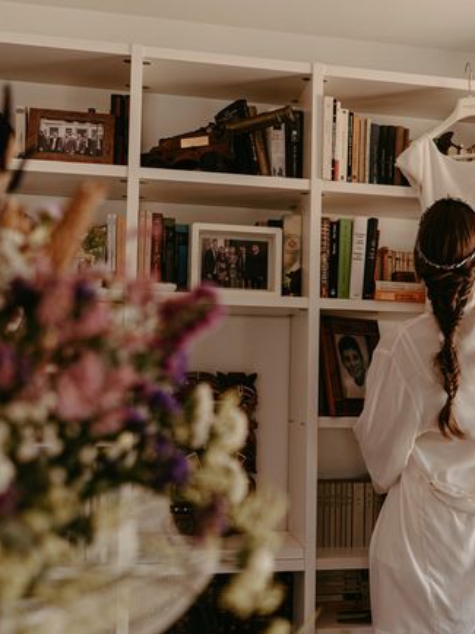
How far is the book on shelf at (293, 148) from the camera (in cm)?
297.3
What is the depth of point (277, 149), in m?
2.95
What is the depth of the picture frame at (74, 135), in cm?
277.5
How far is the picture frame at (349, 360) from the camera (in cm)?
303.1
